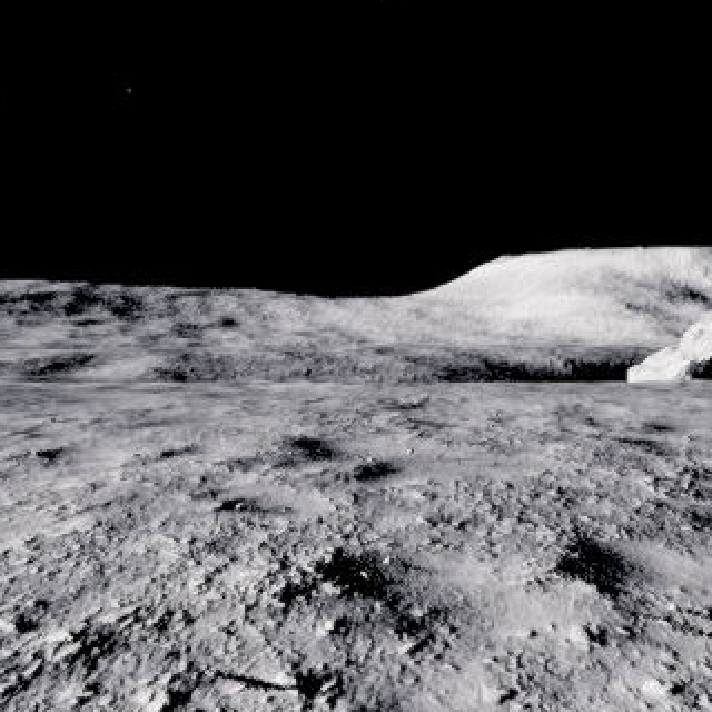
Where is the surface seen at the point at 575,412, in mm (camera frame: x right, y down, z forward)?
(3023, 798, 9523)

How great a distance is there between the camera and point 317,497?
4311 millimetres

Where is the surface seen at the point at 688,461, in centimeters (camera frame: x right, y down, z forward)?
(266, 86, 548)

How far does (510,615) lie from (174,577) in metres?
1.38

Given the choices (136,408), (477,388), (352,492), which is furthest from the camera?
(477,388)

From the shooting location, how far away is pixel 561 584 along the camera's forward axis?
2.78 meters

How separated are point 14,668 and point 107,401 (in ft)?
33.4

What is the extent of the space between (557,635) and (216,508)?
226 cm

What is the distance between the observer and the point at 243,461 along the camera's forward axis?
5717 mm

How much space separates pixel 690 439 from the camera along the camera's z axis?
650 centimetres

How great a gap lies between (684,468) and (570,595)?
304 cm

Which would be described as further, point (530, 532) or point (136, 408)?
point (136, 408)

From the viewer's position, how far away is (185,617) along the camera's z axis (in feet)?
8.52

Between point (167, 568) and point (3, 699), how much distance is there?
103 centimetres

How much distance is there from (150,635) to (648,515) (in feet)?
8.81

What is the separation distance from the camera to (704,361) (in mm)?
34294

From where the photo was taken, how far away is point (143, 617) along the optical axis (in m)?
2.62

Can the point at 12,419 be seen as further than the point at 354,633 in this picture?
Yes

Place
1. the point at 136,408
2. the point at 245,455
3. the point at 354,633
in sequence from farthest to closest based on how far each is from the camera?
the point at 136,408
the point at 245,455
the point at 354,633

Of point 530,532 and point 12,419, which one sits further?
point 12,419

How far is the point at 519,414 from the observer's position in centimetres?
939

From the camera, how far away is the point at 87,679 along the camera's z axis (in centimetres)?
219

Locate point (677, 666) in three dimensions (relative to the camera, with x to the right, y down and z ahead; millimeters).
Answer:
(969, 936, 2077)
